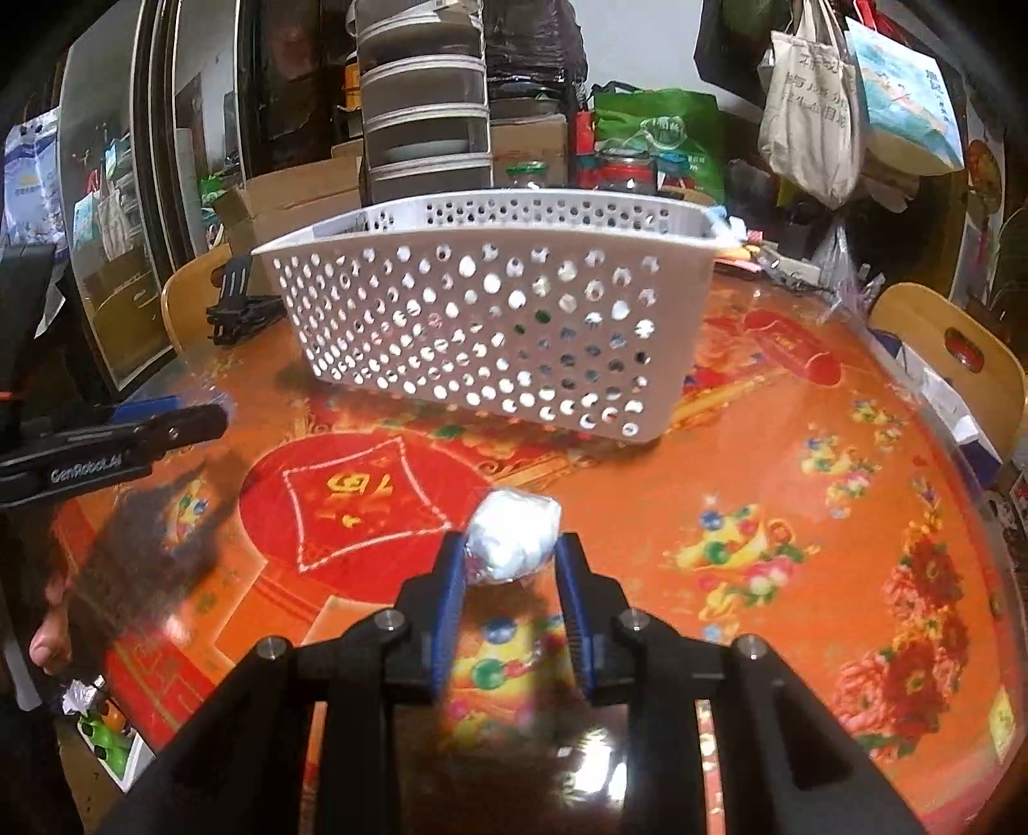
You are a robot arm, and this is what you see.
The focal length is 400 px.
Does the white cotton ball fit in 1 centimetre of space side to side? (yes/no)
no
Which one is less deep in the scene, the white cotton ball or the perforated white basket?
white cotton ball
